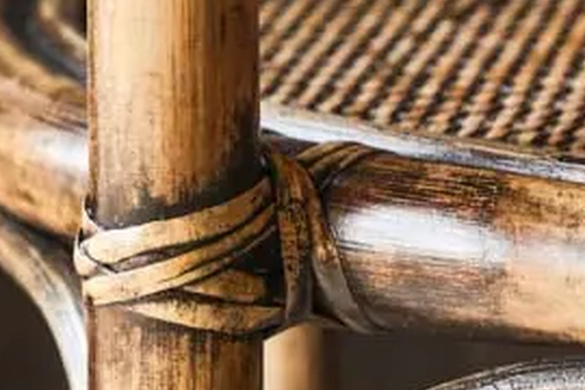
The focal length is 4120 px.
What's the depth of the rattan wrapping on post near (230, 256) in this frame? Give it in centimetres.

77.9

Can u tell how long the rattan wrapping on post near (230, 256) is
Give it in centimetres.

4.8

